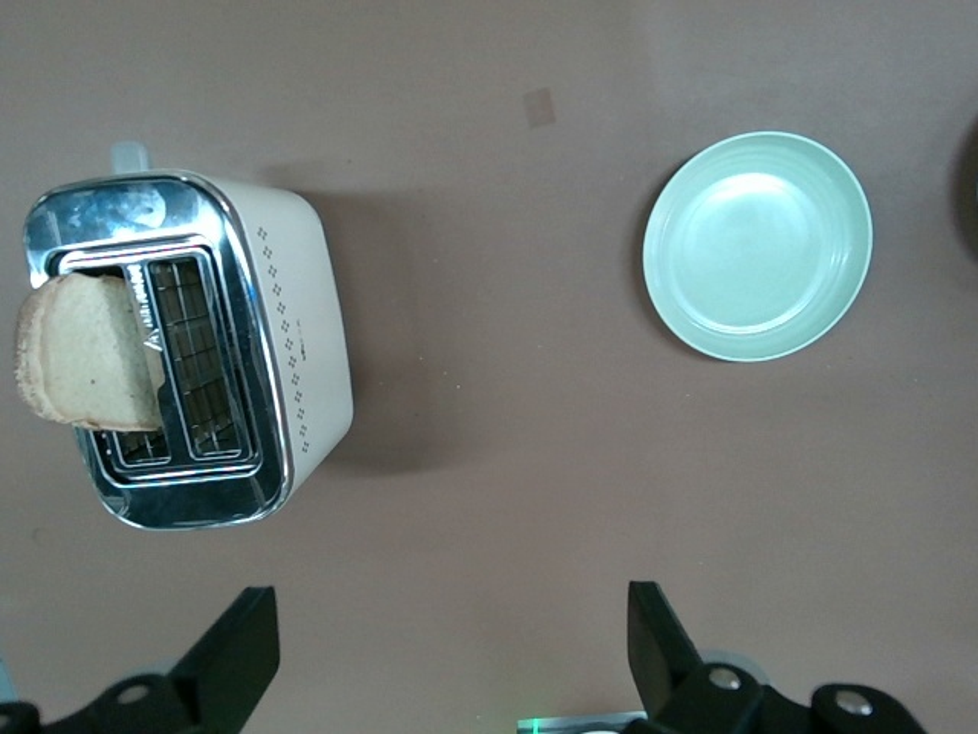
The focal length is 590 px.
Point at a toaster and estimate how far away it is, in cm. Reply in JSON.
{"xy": [222, 260], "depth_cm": 38.2}
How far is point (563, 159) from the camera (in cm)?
53.2
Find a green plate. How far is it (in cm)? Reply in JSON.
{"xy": [758, 236], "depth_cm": 53.6}
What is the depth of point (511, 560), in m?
0.628
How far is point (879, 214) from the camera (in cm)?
53.1
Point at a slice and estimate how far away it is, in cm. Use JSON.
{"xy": [83, 373], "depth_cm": 37.4}
